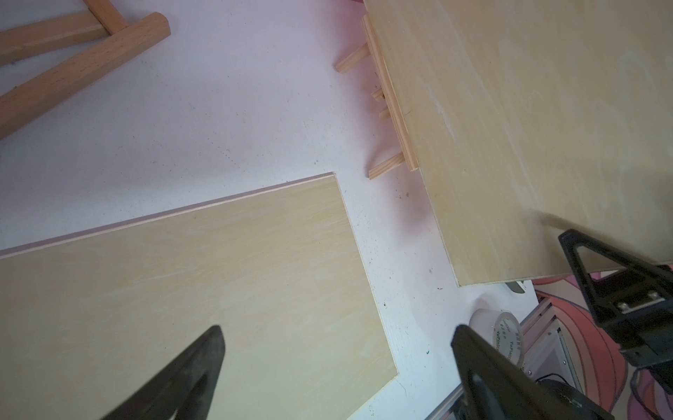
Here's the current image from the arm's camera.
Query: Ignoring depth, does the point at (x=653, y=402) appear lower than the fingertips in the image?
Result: Yes.
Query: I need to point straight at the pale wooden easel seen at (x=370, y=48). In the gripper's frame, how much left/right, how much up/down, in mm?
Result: Go 52mm to the right and 129mm up.
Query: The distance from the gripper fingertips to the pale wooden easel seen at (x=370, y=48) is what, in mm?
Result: roughly 398mm
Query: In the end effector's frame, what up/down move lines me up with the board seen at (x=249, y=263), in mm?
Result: You'd move 100mm down.
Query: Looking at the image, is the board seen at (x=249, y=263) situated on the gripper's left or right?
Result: Left, as far as I can tell.
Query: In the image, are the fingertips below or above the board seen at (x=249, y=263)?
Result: In the image, the fingertips are below the board seen at (x=249, y=263).
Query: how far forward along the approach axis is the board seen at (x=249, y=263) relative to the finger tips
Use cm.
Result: 16.5cm or so.
